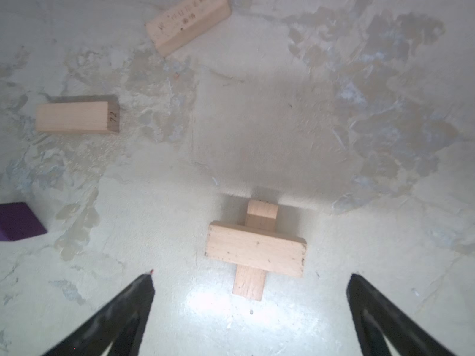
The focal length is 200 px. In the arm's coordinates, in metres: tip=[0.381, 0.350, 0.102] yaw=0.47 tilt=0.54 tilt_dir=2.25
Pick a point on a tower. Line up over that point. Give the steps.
Tower: pixel (256, 249)
Where the gripper would land: (258, 252)
Error right in the image ≈ -0.002 m
Error up in the image ≈ 0.001 m
Image right, in the arm's axes = (cos(yaw), sin(yaw)) = (cos(0.47), sin(0.47)) = (0.892, 0.453)
Image up, in the arm's axes = (-sin(yaw), cos(yaw)) = (-0.453, 0.892)
Move = error right × image right + error up × image up = -0.002 × (0.892, 0.453) + 0.001 × (-0.453, 0.892) = (-0.002, 0.000) m
New position = tip + move = (0.381, 0.350) + (-0.002, 0.000) = (0.379, 0.350) m
Distance to move = √((-0.002)² + 0.000²) = 0.002 m
Lined up before the move (within 0.02 m)? 0.002 < 0.02, so yes
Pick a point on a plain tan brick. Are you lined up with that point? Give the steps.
Plain tan brick: pixel (75, 117)
Where the gripper would land: (258, 252)
Error right in the image ≈ -0.171 m
Error up in the image ≈ 0.106 m
Image right, in the arm's axes = (cos(yaw), sin(yaw)) = (cos(0.47), sin(0.47)) = (0.892, 0.453)
Image up, in the arm's axes = (-sin(yaw), cos(yaw)) = (-0.453, 0.892)
Move = error right × image right + error up × image up = -0.171 × (0.892, 0.453) + 0.106 × (-0.453, 0.892) = (-0.201, 0.017) m
New position = tip + move = (0.381, 0.350) + (-0.201, 0.017) = (0.180, 0.367) m
Distance to move = √((-0.201)² + 0.017²) = 0.202 m
Lined up (within 0.02 m)? 0.202 ≥ 0.02, so no
